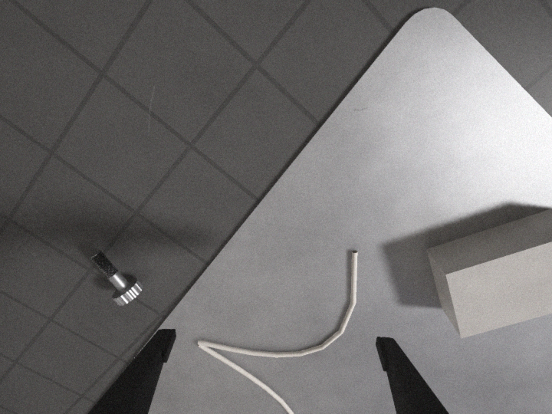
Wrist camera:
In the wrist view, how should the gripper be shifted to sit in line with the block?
right 12.5 cm, up 0.0 cm
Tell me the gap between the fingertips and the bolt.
approx. 12.0 cm
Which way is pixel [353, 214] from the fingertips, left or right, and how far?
right 4.6 cm
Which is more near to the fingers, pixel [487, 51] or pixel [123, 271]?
pixel [123, 271]
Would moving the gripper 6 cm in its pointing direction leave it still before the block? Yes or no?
no
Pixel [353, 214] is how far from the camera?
approx. 21.1 cm
